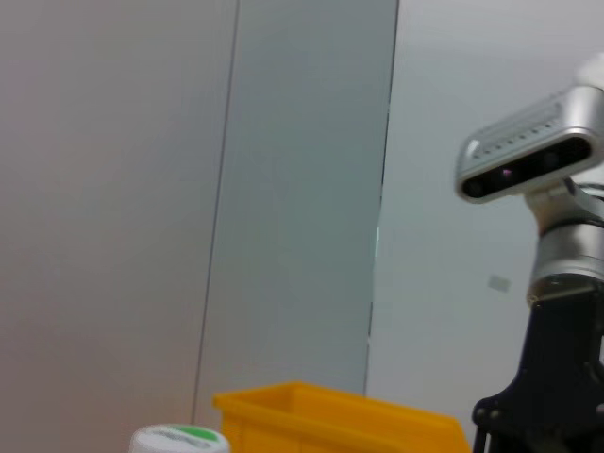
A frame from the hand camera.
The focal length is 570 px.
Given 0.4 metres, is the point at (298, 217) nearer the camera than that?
No
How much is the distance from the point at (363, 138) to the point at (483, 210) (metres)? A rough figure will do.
Approximately 0.23 metres.
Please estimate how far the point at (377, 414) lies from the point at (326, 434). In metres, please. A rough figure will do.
Roughly 0.13 metres in a straight line.
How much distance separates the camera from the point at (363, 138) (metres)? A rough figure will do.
It's 0.94 metres away.
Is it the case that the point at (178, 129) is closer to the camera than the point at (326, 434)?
No
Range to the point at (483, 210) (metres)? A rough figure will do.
Somewhere near 0.94 metres.
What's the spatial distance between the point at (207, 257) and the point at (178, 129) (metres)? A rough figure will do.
~0.14 metres
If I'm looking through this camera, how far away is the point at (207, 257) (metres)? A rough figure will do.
Looks like 0.64 metres.
